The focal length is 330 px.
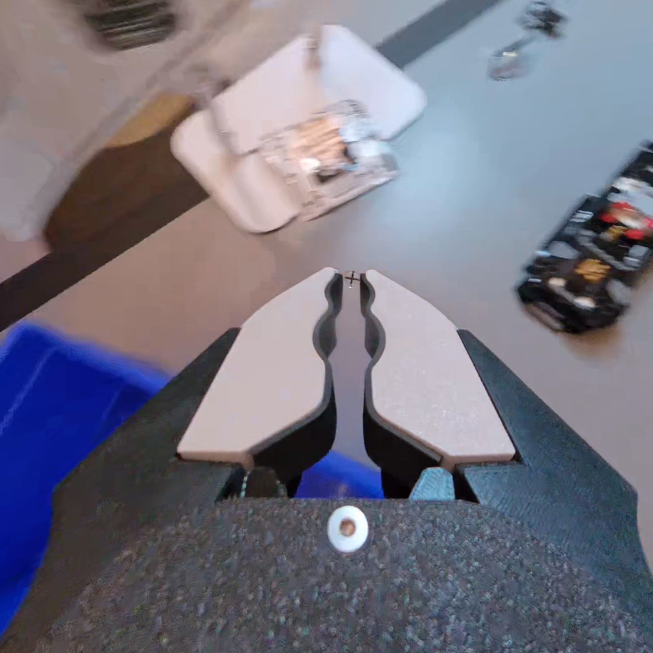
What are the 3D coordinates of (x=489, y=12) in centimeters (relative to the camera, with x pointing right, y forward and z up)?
(18.1, 32.4, 34.7)

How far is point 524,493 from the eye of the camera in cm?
5.8

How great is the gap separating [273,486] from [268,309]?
0.176 feet

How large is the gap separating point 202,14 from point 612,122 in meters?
0.363

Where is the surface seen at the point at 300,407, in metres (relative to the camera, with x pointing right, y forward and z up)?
(-0.005, 0.074, -0.017)

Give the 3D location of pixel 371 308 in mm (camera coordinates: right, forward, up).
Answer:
(14, 101, 6)

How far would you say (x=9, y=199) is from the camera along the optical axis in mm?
147

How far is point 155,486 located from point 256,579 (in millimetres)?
26

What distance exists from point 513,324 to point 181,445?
27.7 centimetres

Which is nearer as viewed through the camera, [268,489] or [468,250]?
[268,489]

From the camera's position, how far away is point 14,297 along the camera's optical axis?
1.164ft

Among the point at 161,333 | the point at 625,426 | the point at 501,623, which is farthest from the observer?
the point at 161,333

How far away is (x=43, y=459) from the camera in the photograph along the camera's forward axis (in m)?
0.281

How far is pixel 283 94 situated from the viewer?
33.9 centimetres

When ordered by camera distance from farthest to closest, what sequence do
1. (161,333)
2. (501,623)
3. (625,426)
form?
(161,333) > (625,426) > (501,623)

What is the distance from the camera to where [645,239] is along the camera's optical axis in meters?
0.242

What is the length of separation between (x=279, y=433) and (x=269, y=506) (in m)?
0.016

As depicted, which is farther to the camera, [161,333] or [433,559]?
[161,333]

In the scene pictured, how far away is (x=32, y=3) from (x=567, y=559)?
21.4 centimetres

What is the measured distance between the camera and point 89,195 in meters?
0.364

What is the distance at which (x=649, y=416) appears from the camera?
9.59 inches

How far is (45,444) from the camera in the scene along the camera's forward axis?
0.908 feet
